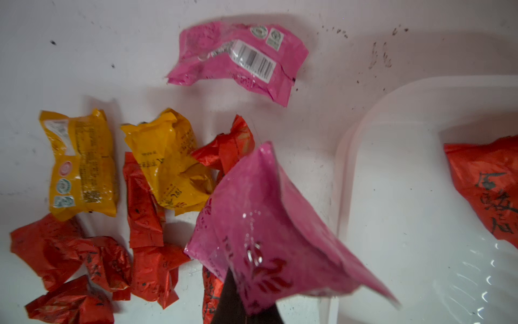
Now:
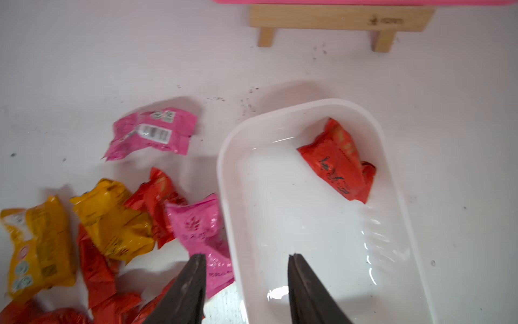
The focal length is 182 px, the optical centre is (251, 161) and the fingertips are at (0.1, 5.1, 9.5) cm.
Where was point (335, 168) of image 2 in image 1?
[507, 192]
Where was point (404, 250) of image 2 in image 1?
out of view
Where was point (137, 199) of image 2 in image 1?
[210, 153]
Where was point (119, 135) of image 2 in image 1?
[192, 50]
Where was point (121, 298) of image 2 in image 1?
[168, 252]
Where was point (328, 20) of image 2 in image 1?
out of view
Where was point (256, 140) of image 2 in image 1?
[393, 112]
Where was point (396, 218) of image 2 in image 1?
out of view
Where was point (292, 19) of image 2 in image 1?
out of view
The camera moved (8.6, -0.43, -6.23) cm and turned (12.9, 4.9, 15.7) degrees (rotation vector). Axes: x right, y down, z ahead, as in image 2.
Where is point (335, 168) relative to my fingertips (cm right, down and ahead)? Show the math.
Same point in image 1: (507, 192)
Lens distortion: small
With the camera's turn undone = (507, 192) rotated by (-12.9, -4.9, -15.7) degrees = (474, 166)
Disparity in x = 474 - 335 = 139 px
Pixels from centre = 474 - 251 = 223 px
Depth = (focal length * move right - pixels from centre * move ahead) / disparity = (182 * 8.6 - 223 * (-6.23)) / 139 = (1565.2 - (-1389.29)) / 139 = 2954.49 / 139 = 21.3 cm
Right of the camera = (x - centre x) * depth / focal length = (335 - 251) * 21.3 / 182 = 9.8 cm
Down from the camera = (y - centre y) * depth / focal length = (168 - 161) * 21.3 / 182 = 0.8 cm
From the fingertips = (right, down, depth) - fingertips = (9.8, 0.8, 21.3) - (0.1, 5.1, 9.5) = (9.7, -4.3, 11.8) cm
If I closed now, would that point be between the fingertips? no
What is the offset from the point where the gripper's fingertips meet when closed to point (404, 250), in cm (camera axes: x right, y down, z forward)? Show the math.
Same point in image 1: out of view, so can't triangulate
Depth by eye ~ 18.6 cm
Right of the camera ~ 15.8 cm
Down from the camera ~ 8.5 cm
From the fingertips = (right, down, depth) - fingertips = (15.8, 8.5, 18.6) - (0.1, 5.1, 9.5) = (15.7, 3.4, 9.1) cm
If I closed now, would that point be between the fingertips? no
